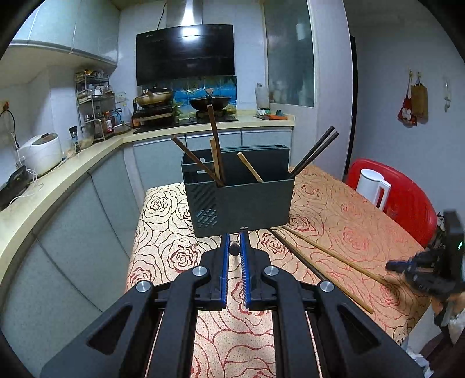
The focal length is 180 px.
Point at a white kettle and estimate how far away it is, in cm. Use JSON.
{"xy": [372, 181], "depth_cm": 64.0}
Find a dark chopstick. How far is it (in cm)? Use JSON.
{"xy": [334, 135], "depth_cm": 27.1}
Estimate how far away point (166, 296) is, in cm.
6.8
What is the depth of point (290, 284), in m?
0.067
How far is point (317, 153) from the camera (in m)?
0.296
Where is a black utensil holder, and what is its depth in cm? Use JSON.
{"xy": [249, 203], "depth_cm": 34.1}
